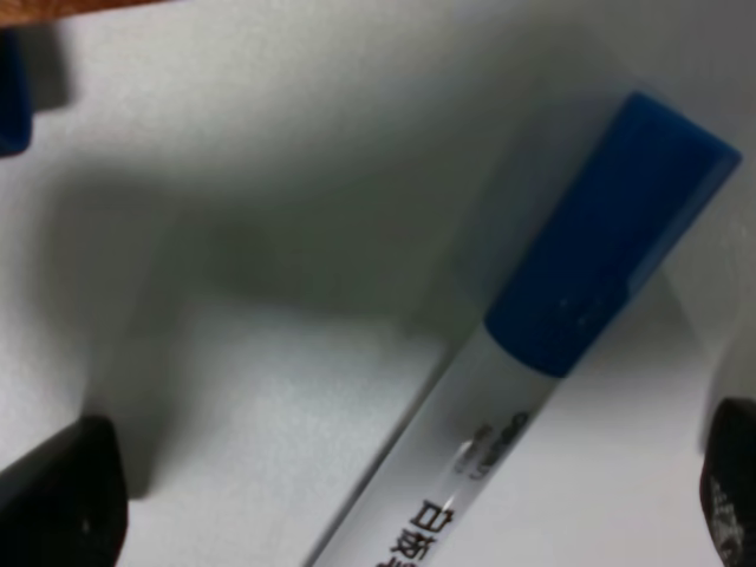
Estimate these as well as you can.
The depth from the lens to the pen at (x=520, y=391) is 4.1 inches.
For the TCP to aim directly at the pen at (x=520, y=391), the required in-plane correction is 0.6 inches right and 0.9 inches up.
